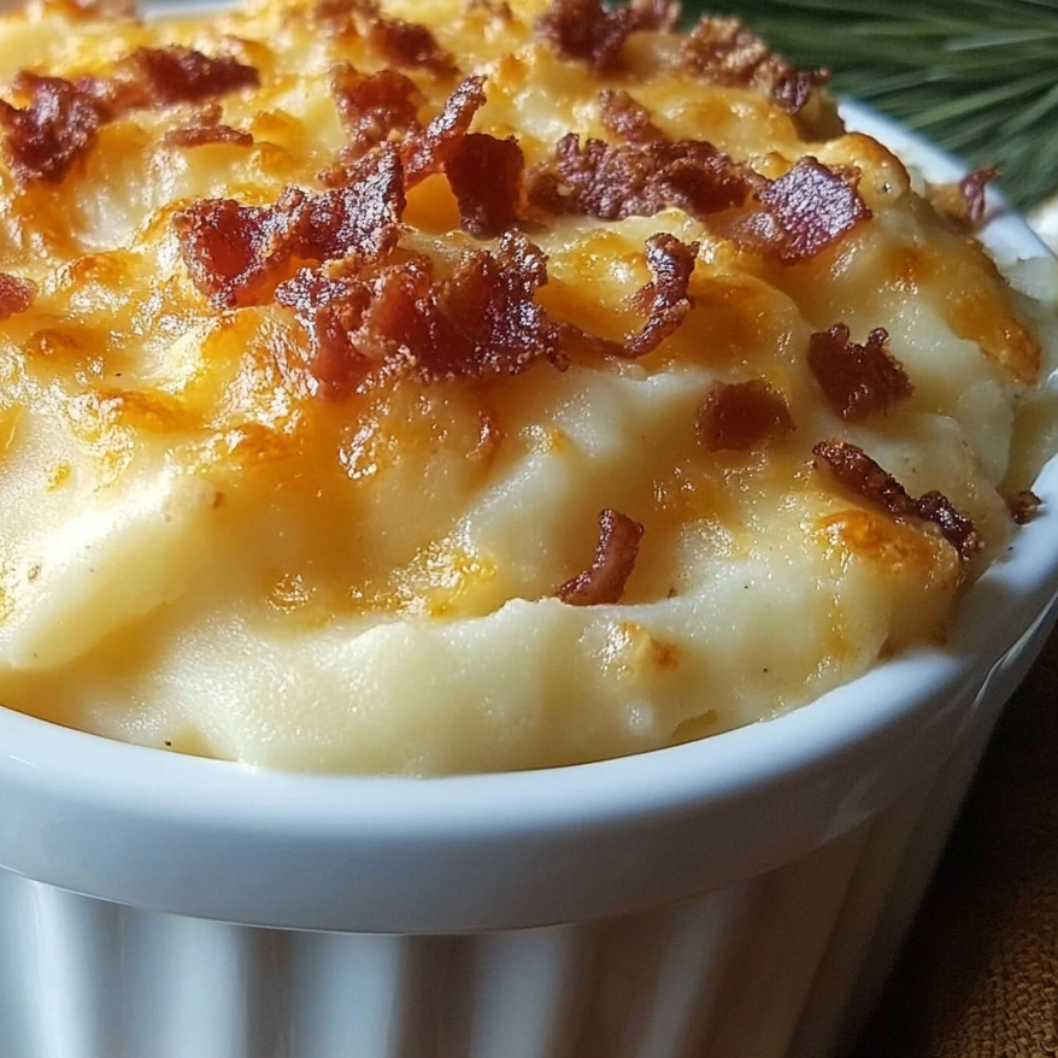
[request] The crispy bacon bit at pixel (428,316) closer than 15 inches to the lens? Return JSON.
[reply] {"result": true}
[request] the spot at (93,577) or the spot at (395,42) nearer to camera
Return JSON.
[reply] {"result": "spot at (93,577)"}
[request] How far does the spot at (306,736) lie from the point of view of this shot (inches)? Return JSON.
[reply] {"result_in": 7.5}
[request] Camera distance of the spot at (186,134) (inches)? Return JSON.
[reply] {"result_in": 9.2}
[request] Say how far the spot at (186,134) is from the crispy bacon bit at pixel (428,316). (Unit: inches) Return JSON.
[reply] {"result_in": 1.6}
